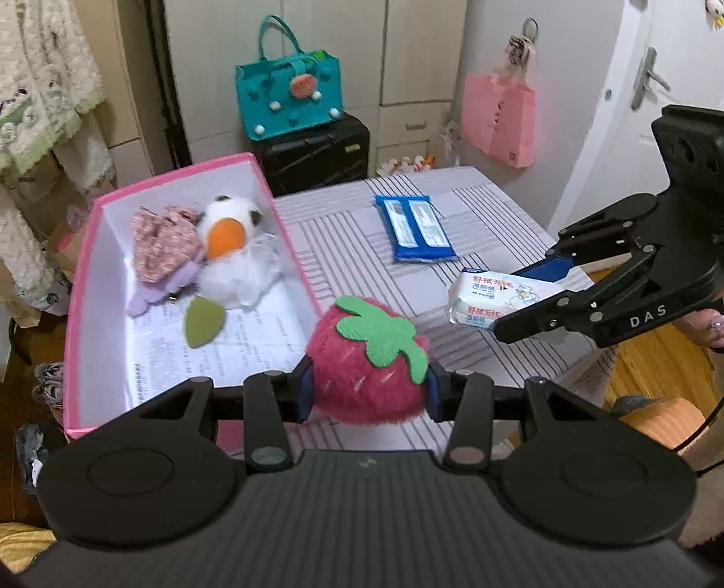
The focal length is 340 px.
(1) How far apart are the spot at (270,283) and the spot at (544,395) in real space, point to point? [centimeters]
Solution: About 30.4 cm apart.
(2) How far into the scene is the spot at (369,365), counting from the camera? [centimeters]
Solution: Roughly 12.8 cm from the viewpoint.
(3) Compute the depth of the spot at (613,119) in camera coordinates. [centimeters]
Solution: Roughly 69.7 cm.
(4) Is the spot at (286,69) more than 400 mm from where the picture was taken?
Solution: Yep
